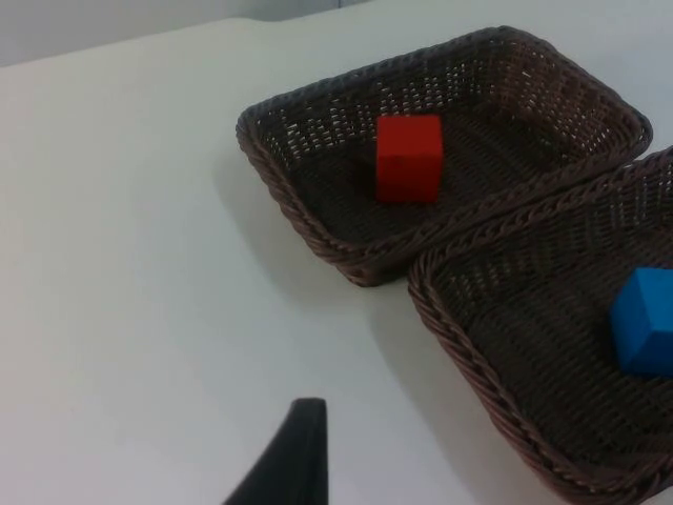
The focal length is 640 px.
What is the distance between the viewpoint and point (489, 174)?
21.40 inches

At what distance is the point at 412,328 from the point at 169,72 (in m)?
0.393

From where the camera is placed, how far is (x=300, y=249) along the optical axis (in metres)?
0.512

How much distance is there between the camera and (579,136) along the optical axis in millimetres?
546

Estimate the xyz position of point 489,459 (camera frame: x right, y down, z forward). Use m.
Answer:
(0.021, 0.027, 0.091)

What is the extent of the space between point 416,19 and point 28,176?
442mm

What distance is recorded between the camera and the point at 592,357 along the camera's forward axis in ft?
1.426

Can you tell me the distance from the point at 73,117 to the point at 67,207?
0.412 feet

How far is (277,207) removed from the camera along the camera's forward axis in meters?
0.542

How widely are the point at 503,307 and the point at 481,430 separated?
370mm

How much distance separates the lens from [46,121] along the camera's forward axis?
2.032ft

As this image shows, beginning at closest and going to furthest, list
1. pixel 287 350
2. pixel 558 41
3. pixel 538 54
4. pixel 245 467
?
pixel 245 467 → pixel 287 350 → pixel 538 54 → pixel 558 41

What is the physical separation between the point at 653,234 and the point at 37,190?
506mm

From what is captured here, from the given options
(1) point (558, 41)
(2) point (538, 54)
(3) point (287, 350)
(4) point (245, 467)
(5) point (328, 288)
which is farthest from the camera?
(1) point (558, 41)

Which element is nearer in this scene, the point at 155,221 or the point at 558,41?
the point at 155,221

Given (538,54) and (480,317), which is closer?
(480,317)

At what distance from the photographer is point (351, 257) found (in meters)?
0.416

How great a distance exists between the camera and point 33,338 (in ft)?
1.513

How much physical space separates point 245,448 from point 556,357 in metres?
0.213

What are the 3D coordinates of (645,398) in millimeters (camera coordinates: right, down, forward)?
(192, 85, 411)

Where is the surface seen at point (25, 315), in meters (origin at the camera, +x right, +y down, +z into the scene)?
(-0.230, 0.037, 0.475)

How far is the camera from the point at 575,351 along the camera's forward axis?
0.437m
